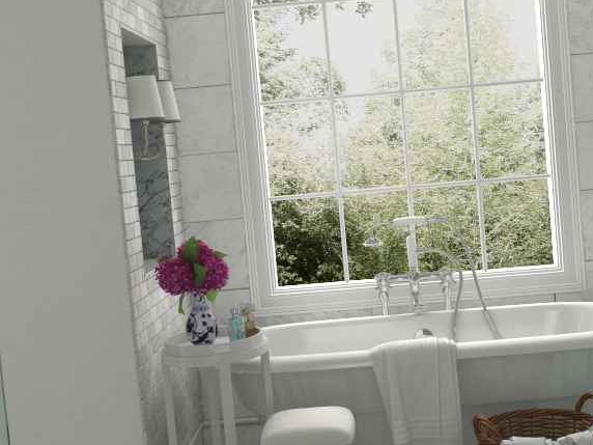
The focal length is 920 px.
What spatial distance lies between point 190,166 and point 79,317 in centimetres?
138

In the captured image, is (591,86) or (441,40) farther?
(441,40)

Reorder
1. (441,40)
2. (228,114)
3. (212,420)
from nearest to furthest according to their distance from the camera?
(212,420) → (228,114) → (441,40)

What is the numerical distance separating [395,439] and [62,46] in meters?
2.12

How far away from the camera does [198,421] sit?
5.03m

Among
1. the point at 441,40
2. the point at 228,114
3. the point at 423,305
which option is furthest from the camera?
the point at 441,40

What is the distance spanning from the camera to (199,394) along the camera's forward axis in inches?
201

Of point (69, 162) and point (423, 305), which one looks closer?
point (69, 162)

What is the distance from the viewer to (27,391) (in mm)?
3941

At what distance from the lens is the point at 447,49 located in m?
9.88

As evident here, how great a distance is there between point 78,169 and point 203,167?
1248 mm

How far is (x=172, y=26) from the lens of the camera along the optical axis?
196 inches

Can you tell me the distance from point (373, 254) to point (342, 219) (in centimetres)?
513

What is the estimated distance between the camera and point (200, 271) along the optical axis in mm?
3758

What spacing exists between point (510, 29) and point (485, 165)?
1.49m

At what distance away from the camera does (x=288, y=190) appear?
33.2ft

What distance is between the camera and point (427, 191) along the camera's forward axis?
1002cm

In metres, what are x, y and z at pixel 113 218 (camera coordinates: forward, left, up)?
(3.86, 0.76, 0.02)

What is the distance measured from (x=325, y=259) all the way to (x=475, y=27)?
9.90 feet

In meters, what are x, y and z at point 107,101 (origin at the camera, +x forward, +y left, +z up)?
(3.82, 0.78, 0.50)

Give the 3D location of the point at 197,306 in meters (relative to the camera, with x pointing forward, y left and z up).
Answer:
(3.87, 0.41, -0.35)

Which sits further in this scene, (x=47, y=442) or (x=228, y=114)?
(x=228, y=114)

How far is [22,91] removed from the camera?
12.6ft
